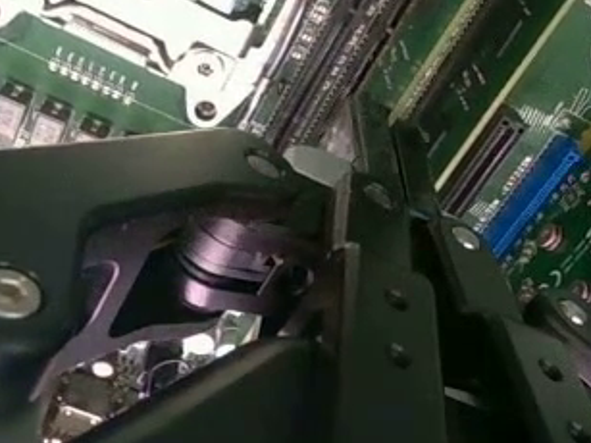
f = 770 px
### What's the distance to point column 326, row 16 from the camera position?
0.178m.

### Along the viewing direction, how far away is point column 129, row 108?
0.193m.

### Check which of point column 572, row 440 and point column 218, row 274 is farther from the camera.
Point column 218, row 274.

### Can you tell me which is farther away, point column 29, row 411 or point column 480, row 293?
Point column 480, row 293.

### Find the depth of point column 260, row 176.
0.117m.

